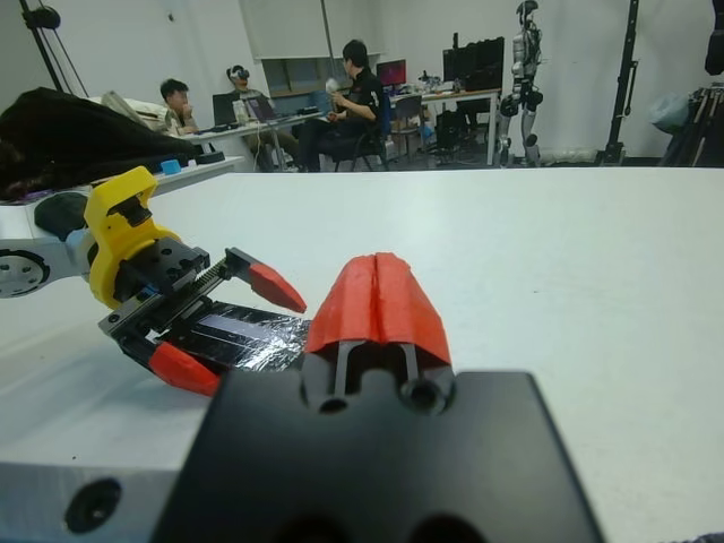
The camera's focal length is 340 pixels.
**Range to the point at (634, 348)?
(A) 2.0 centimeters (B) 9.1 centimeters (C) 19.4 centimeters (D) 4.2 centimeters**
C

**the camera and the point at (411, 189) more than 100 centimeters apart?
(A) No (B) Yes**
A

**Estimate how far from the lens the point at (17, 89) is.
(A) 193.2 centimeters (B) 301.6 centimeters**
A

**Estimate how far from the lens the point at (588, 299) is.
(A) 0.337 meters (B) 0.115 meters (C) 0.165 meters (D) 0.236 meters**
D

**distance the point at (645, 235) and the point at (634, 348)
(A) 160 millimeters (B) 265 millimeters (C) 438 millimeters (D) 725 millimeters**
A

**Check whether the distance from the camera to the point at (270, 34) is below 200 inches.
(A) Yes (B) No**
A

